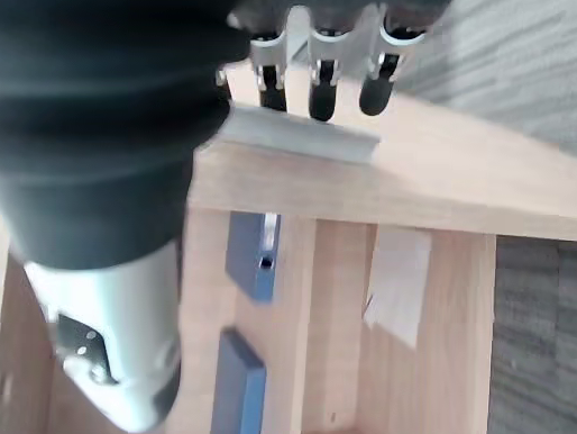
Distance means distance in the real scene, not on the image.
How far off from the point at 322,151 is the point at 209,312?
0.43 m

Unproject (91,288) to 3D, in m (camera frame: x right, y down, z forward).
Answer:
(-0.038, 0.014, 0.066)

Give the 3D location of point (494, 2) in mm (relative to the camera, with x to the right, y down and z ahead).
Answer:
(440, -460, 804)

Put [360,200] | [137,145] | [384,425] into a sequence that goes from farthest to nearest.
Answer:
[384,425]
[360,200]
[137,145]

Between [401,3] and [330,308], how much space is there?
22.38 inches

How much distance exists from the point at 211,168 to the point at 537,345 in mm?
724

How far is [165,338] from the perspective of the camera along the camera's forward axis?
3.21 inches

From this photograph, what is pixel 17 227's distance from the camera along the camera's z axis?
0.06 meters

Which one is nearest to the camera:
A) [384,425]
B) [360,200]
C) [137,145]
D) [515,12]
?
[137,145]

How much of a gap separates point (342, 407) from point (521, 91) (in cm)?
68.7

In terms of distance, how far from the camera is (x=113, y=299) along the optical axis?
68 mm

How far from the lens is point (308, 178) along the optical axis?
5.66 inches

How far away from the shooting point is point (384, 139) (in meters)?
0.23

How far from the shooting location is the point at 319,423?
0.62 meters

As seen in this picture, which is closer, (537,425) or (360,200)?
(360,200)

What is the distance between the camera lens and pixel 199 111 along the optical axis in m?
0.06

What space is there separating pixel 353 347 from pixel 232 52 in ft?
2.11

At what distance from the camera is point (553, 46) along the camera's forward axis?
2.277ft

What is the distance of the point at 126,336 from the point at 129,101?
0.163 ft

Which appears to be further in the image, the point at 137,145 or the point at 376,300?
the point at 376,300

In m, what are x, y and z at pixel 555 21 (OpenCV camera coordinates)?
(0.489, -0.359, 0.696)

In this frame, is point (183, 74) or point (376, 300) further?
point (376, 300)

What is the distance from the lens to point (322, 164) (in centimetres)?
15.8
